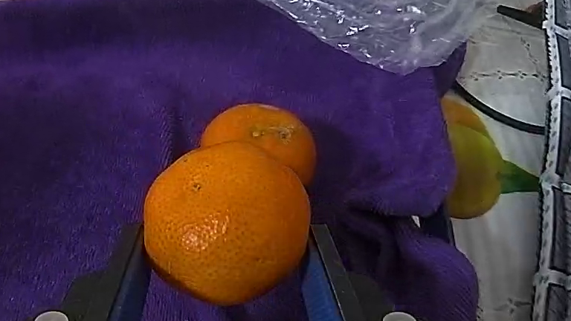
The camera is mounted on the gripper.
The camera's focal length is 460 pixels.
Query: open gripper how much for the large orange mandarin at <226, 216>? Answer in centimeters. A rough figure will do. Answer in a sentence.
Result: I'd estimate 4 cm.
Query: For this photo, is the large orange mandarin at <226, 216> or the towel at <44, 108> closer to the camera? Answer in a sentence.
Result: The large orange mandarin sits closer.
